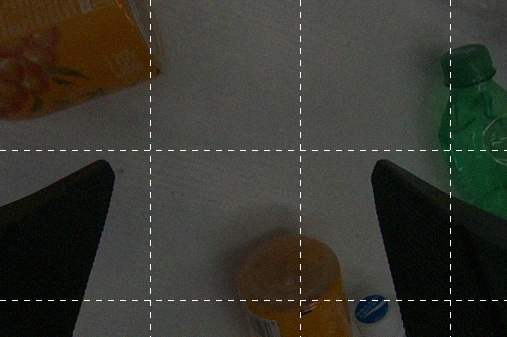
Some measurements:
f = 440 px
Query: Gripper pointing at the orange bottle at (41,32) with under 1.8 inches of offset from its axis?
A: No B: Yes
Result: A
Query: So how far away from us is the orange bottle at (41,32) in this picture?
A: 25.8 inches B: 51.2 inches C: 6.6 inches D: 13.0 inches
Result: C
